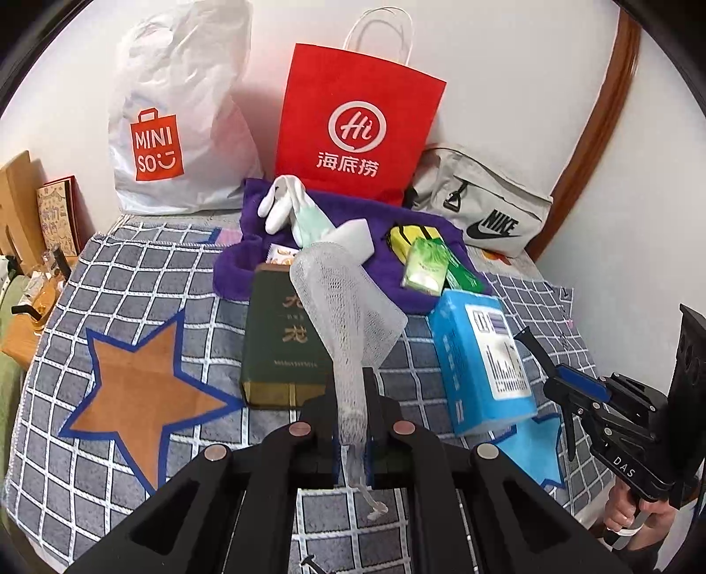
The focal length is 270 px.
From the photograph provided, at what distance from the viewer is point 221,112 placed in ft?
0.788

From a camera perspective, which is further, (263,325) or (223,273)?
(223,273)

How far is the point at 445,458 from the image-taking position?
0.064 metres

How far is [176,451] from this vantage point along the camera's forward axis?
16.8cm

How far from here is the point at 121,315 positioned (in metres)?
0.224

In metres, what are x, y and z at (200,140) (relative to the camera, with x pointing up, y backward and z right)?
(0.203, -0.249, -0.180)

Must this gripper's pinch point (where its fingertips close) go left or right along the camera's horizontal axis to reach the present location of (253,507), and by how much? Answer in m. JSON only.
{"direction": "left", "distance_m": 0.022}

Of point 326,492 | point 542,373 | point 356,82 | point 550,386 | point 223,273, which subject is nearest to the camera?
point 550,386

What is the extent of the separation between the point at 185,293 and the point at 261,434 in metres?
0.178

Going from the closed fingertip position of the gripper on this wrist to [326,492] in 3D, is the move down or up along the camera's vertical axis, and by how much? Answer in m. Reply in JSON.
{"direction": "down", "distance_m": 0.117}

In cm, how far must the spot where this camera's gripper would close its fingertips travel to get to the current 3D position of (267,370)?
7.6

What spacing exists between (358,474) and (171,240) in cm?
36.3

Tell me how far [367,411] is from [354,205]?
1.291 ft

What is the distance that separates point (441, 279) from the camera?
0.347 metres

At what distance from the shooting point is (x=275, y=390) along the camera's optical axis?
187mm

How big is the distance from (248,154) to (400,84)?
0.816 ft

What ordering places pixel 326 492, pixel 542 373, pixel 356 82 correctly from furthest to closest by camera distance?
pixel 542 373 → pixel 356 82 → pixel 326 492

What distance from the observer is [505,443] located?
24.4cm

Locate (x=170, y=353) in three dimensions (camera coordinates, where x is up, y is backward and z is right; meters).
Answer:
(-0.045, -0.221, -0.173)

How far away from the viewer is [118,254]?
0.861ft

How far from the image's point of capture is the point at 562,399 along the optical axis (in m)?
0.149

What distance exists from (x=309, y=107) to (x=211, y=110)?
14.4 centimetres

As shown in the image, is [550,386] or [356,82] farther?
[356,82]

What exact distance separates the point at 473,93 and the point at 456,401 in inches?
22.12

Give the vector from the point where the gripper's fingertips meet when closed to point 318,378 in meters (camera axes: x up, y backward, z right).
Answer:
(-0.016, -0.056, -0.021)

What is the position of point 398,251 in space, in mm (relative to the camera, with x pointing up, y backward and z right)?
(82, -390, 73)

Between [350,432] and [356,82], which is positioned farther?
[356,82]
